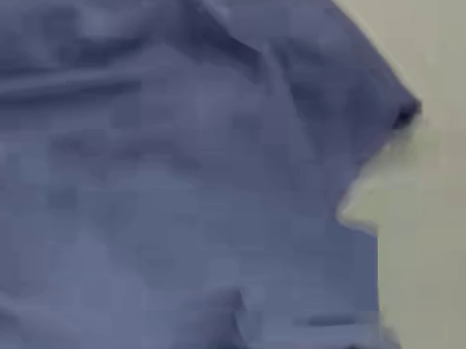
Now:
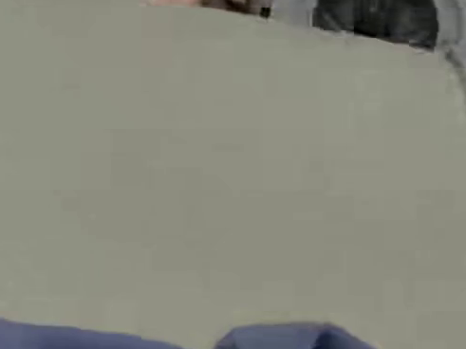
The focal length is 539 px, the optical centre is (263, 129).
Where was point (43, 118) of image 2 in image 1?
out of view
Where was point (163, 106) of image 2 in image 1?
out of view
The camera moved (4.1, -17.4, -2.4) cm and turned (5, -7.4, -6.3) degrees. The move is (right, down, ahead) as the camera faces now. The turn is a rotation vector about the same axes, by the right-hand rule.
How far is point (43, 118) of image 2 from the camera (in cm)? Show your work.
In image 1: out of view, so can't triangulate
Depth by eye ~ 59.5 cm
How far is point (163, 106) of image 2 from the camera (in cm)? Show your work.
In image 1: out of view, so can't triangulate
Depth by eye ~ 66.4 cm
